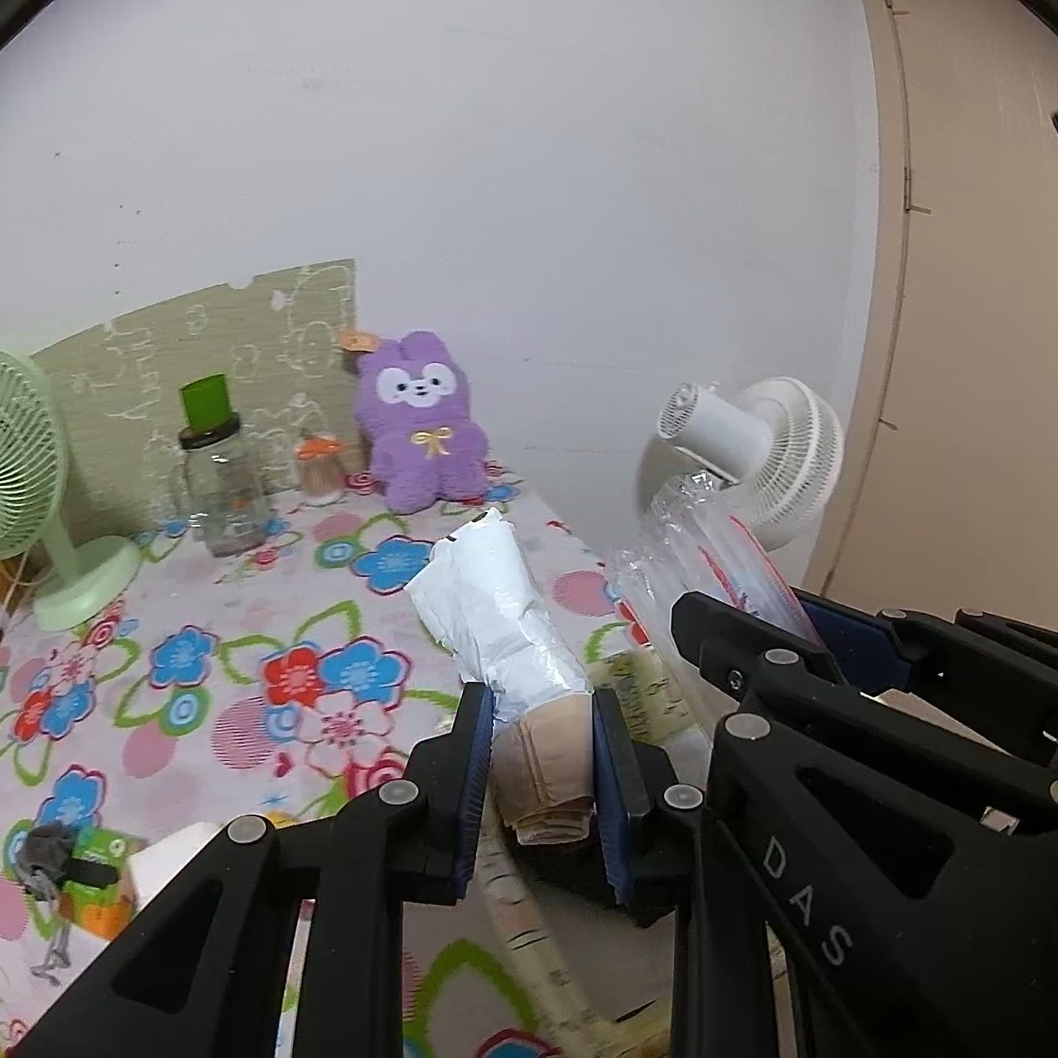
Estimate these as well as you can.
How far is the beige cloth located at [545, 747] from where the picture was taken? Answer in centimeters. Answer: 11 centimeters
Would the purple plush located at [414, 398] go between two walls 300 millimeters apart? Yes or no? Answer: yes
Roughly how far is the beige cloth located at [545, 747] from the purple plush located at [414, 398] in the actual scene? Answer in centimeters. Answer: 49 centimeters
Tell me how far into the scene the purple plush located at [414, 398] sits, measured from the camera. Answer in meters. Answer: 0.52 meters
